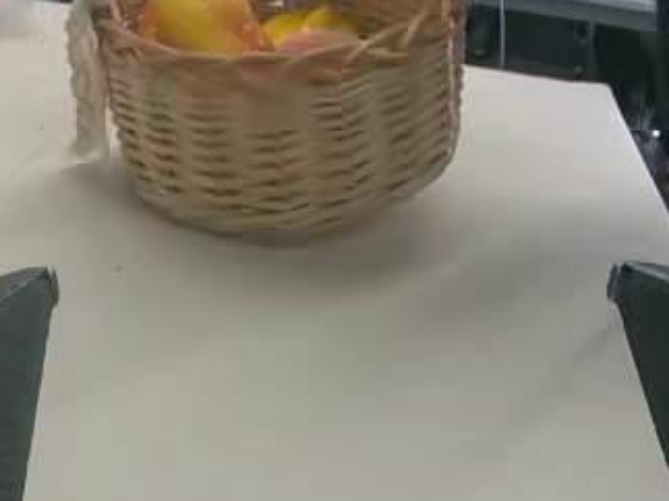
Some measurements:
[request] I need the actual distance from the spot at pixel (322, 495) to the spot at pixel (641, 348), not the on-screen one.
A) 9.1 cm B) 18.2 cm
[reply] B
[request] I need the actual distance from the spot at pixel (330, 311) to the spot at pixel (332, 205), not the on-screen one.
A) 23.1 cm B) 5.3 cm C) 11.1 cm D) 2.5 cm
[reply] B
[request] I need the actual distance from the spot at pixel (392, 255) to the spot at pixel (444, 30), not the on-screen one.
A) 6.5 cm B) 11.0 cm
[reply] B
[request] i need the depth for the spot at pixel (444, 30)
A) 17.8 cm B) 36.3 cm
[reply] B
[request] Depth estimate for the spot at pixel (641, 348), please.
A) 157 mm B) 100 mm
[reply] B
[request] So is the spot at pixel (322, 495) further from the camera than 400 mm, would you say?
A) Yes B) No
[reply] B
